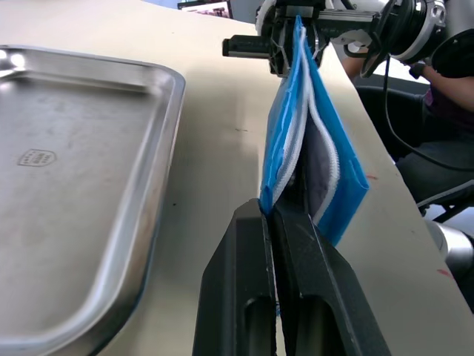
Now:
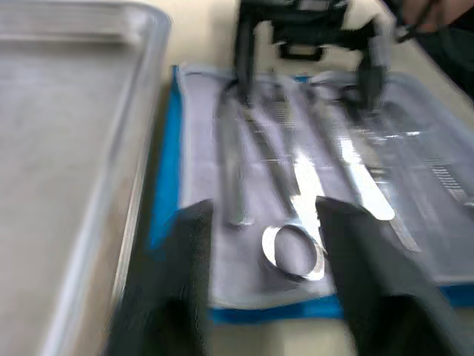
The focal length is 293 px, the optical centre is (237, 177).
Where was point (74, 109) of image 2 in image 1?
[104, 139]
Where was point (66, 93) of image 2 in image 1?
[98, 126]
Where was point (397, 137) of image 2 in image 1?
hidden
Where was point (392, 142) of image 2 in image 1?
hidden
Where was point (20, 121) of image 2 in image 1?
[62, 142]
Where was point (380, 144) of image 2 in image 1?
hidden
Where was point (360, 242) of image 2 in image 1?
on the gripper
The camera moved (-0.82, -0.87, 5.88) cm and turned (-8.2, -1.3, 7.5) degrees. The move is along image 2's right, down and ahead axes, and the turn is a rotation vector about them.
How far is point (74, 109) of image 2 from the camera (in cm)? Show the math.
In image 1: (104, 139)
Lens distortion: small
Without the rotation = (104, 139) rotated by (8.2, 1.3, -7.5) degrees = (102, 114)
Parallax in x = 102 - 74 = 28 px
Pixels from centre = 102 - 237 = -135 px
Depth = (focal length · move right - pixels from centre · move ahead) / parallax = (293 · (-0.82) - (-135) · 5.88) / 28 = (-240.26 - (-793.8)) / 28 = 553.54 / 28 = 19.8 cm
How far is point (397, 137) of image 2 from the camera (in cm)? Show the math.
In image 1: hidden, so can't triangulate
Depth by eye ≈ 17.7 cm
